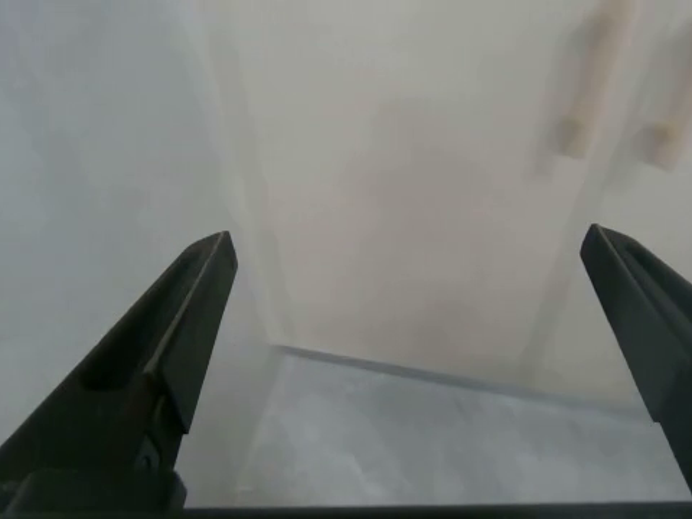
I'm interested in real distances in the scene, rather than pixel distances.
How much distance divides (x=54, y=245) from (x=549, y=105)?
43.8 cm

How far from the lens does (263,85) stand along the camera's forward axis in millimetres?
493

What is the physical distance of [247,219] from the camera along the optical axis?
0.63 m

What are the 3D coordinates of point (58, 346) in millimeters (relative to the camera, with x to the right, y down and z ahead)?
(-227, 69, 386)

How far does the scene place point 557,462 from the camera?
29.89 inches

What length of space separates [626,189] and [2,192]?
1.776 ft

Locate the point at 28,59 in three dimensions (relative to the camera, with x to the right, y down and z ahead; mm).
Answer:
(-207, -130, 321)

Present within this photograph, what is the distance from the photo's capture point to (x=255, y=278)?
2.271ft

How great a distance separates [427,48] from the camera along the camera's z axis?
42.8 cm

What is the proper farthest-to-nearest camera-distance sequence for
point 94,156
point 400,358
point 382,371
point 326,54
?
point 382,371
point 400,358
point 326,54
point 94,156

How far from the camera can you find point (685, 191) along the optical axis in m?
0.46

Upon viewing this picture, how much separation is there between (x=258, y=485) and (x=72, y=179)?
557mm

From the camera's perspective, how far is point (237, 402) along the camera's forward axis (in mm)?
703

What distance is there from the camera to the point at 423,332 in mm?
705

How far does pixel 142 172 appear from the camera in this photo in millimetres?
436

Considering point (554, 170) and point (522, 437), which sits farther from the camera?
point (522, 437)

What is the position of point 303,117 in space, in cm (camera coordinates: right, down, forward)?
(-4.4, -15.1, 50.7)

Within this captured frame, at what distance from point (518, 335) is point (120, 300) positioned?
510mm

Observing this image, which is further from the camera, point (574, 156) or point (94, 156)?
point (574, 156)

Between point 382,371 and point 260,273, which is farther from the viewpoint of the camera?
point 382,371

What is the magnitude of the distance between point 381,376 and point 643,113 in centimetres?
61.7

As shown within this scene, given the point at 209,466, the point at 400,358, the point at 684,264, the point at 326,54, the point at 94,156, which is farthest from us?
the point at 400,358

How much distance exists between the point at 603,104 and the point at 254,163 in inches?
14.73
